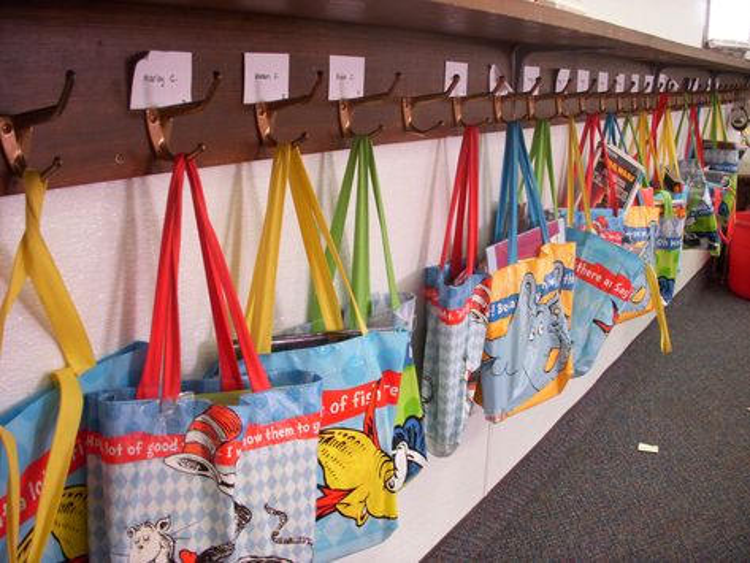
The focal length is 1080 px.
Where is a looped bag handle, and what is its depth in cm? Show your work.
Position in the image: (219, 300)
Endpoints: (178, 395), (181, 154)
Apparent size = sqrt((181 - 178)^2 + (395 - 154)^2) = 241 px
True size ≈ 33.0 cm
Distance from the camera = focal length * true size / apparent size = 1080 * 33.0 / 241 = 147.9 cm
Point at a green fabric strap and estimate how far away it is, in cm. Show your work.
Position in the image: (360, 230)
Endpoints: (355, 325), (363, 137)
Apparent size = sqrt((363 - 355)^2 + (325 - 137)^2) = 188 px
True size ≈ 32.4 cm
Distance from the camera = focal length * true size / apparent size = 1080 * 32.4 / 188 = 186.1 cm
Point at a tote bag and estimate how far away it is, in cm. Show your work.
Position in the image: (381, 302)
Endpoints: (355, 140), (416, 473)
Apparent size = sqrt((416 - 355)^2 + (473 - 140)^2) = 339 px
True size ≈ 57.5 cm
Distance from the camera = focal length * true size / apparent size = 1080 * 57.5 / 339 = 183.2 cm
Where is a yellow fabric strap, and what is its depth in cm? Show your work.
Position in the image: (311, 248)
Endpoints: (270, 351), (290, 146)
Apparent size = sqrt((290 - 270)^2 + (351 - 146)^2) = 206 px
True size ≈ 31.0 cm
Distance from the camera = focal length * true size / apparent size = 1080 * 31.0 / 206 = 162.5 cm
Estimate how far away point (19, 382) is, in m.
1.456
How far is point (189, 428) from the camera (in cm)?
145.1
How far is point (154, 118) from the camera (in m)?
1.520
